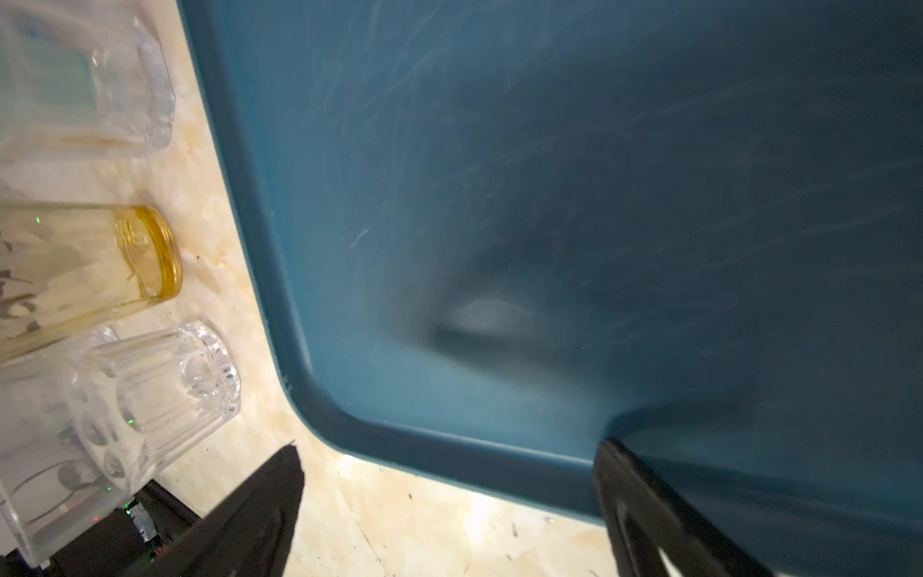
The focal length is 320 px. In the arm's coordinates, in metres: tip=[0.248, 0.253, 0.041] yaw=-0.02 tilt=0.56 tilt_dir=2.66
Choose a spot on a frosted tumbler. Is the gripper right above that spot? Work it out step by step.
Frosted tumbler: at (107, 409)
Where the gripper would land: (480, 408)
Error right in the image ≈ -0.167 m
Error up in the image ≈ -0.024 m
Image right, in the arm's axes = (cos(yaw), sin(yaw)) = (cos(-0.02), sin(-0.02)) = (1.000, -0.020)
Image up, in the arm's axes = (-sin(yaw), cos(yaw)) = (0.020, 1.000)
Move = error right · image right + error up · image up = -0.167 · (1.000, -0.020) + (-0.024) · (0.020, 1.000) = (-0.167, -0.021) m
New position = tip + move = (0.248, 0.253) + (-0.167, -0.021) = (0.081, 0.232) m
Length of the move = √((-0.167)² + (-0.021)²) = 0.168 m
Lined up (within 0.02 m)? 0.168 ≥ 0.02, so no
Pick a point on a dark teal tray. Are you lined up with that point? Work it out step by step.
Dark teal tray: at (581, 215)
Where the gripper would land: (480, 408)
Error right in the image ≈ 0.029 m
Error up in the image ≈ 0.065 m
Image right, in the arm's axes = (cos(yaw), sin(yaw)) = (cos(-0.02), sin(-0.02)) = (1.000, -0.020)
Image up, in the arm's axes = (-sin(yaw), cos(yaw)) = (0.020, 1.000)
Move = error right · image right + error up · image up = 0.029 · (1.000, -0.020) + 0.065 · (0.020, 1.000) = (0.030, 0.064) m
New position = tip + move = (0.248, 0.253) + (0.030, 0.064) = (0.278, 0.317) m
Length of the move = √(0.030² + 0.064²) = 0.071 m
Lined up (within 0.02 m)? 0.071 ≥ 0.02, so no
